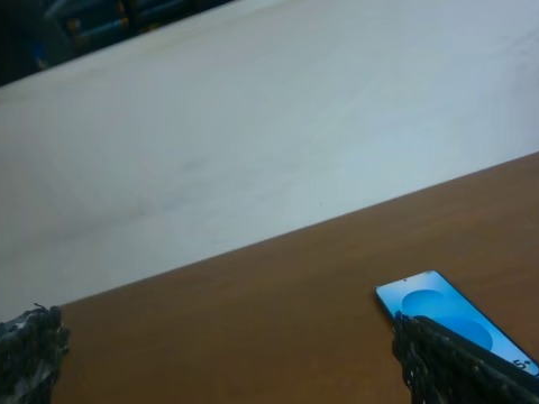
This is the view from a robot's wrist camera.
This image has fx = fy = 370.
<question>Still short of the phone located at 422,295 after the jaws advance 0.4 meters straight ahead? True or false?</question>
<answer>false</answer>
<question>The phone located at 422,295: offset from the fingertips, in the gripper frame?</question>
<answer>right: 0.199 meters, down: 0.190 meters, forward: 0.236 meters</answer>
